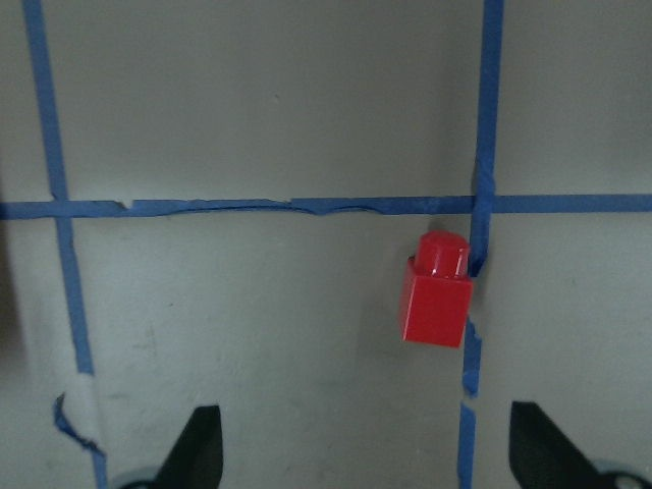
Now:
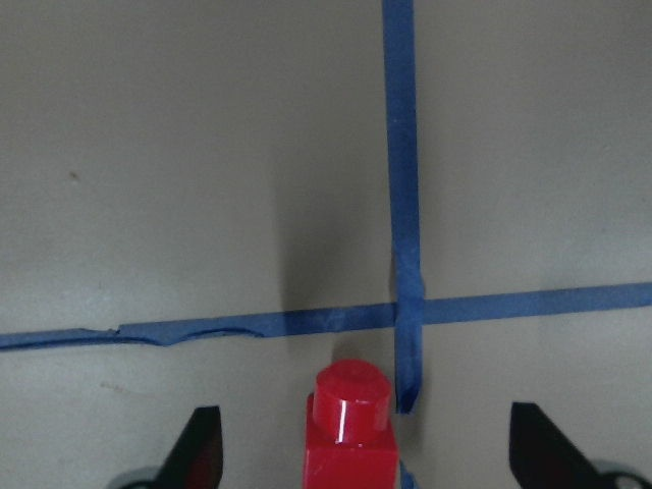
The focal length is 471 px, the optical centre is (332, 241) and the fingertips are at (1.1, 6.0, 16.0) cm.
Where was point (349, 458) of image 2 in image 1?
[440, 284]
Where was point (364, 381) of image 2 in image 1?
[452, 240]
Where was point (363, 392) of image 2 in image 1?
[453, 243]
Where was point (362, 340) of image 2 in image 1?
[448, 221]
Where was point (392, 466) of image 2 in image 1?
[467, 295]
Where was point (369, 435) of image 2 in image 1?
[453, 273]
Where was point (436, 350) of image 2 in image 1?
[499, 232]
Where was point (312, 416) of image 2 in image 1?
[414, 263]
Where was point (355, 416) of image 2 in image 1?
[445, 259]
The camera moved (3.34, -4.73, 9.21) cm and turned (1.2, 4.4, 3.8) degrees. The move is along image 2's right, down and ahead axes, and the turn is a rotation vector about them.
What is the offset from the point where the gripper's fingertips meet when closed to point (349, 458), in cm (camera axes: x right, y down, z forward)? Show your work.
In image 1: (440, 284)
Lens distortion: small
With the camera's turn undone = (440, 284) rotated by (-1.2, -4.4, -3.8) degrees = (406, 287)
Parallax in y = 287 - 458 = -171 px
Pixels from centre = 287 - 241 = 46 px
Depth = (focal length × move down - pixels from centre × move ahead) / parallax = (471 × (-4.73) - 46 × 9.21) / (-171) = (-2227.83 - 423.66) / (-171) = -2651.49 / (-171) = 15.5 cm
Right of the camera = (x - centre x) × depth / focal length = (349 - 332) × 15.5 / 471 = 0.6 cm
Down from the camera = (y - centre y) × depth / focal length = (458 - 241) × 15.5 / 471 = 7.1 cm
Offset = (right, down, depth) - fingertips = (0.6, 7.1, 15.5) - (1.1, 6.0, 16.0) = (-0.5, 1.1, -0.5) cm
Is that point where the fingertips would close? maybe
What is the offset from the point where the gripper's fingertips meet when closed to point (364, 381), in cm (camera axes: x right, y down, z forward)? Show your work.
In image 1: (452, 240)
Lens distortion: small
With the camera's turn undone = (452, 240) rotated by (-1.2, -4.4, -3.8) degrees = (414, 243)
Parallax in y = 243 - 381 = -138 px
Pixels from centre = 243 - 241 = 2 px
Depth = (focal length × move down - pixels from centre × move ahead) / parallax = (471 × (-4.73) - 2 × 9.21) / (-138) = (-2227.83 - 18.42) / (-138) = -2246.25 / (-138) = 16.3 cm
Right of the camera = (x - centre x) × depth / focal length = (364 - 332) × 16.3 / 471 = 1.1 cm
Down from the camera = (y - centre y) × depth / focal length = (381 - 241) × 16.3 / 471 = 4.8 cm
Offset = (right, down, depth) - fingertips = (1.1, 4.8, 16.3) - (1.1, 6.0, 16.0) = (0.0, -1.2, 0.3) cm
Is that point where the fingertips would close? maybe
